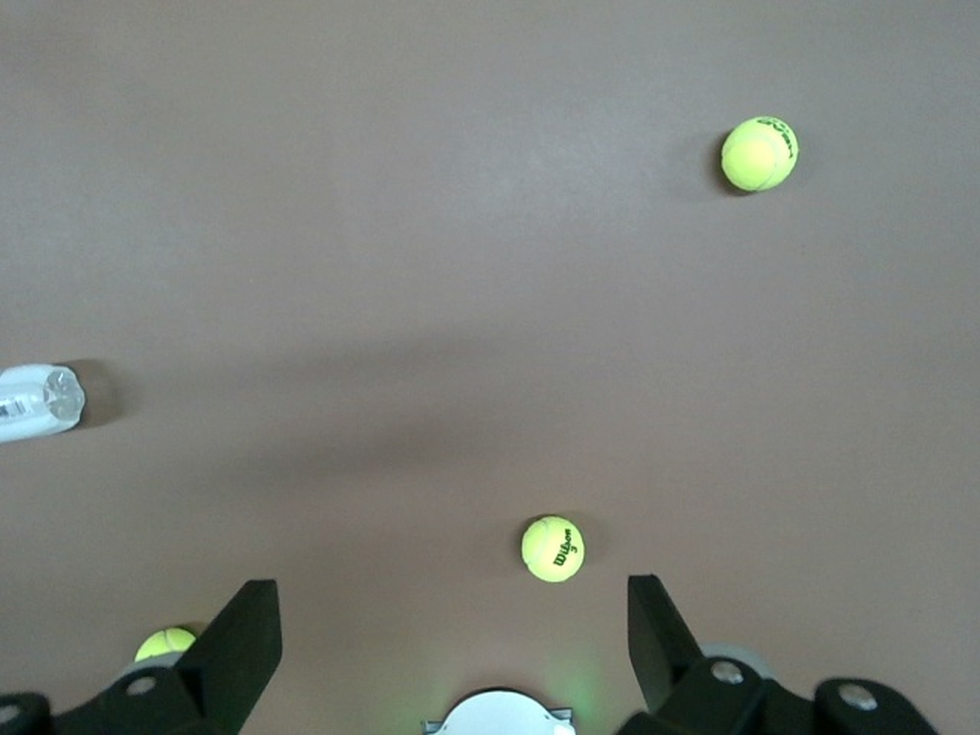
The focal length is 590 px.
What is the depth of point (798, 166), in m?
0.59
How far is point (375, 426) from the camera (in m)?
0.66
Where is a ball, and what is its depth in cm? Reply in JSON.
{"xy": [760, 152], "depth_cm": 54.0}
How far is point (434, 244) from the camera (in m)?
0.61
